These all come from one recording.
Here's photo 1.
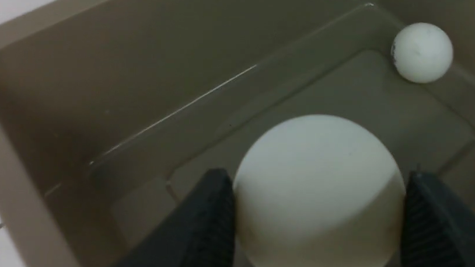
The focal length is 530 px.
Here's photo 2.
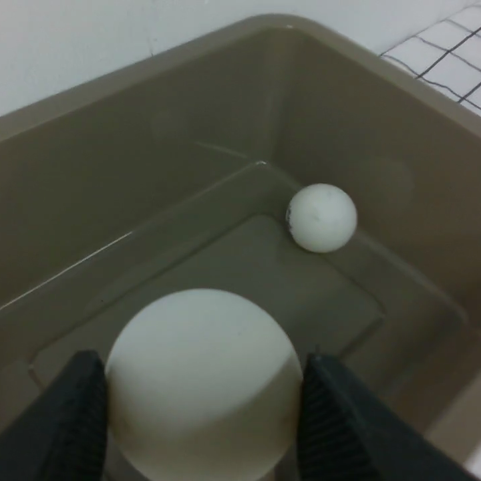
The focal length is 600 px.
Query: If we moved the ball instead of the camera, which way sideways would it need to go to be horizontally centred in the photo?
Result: left
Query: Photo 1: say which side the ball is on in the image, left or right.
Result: right
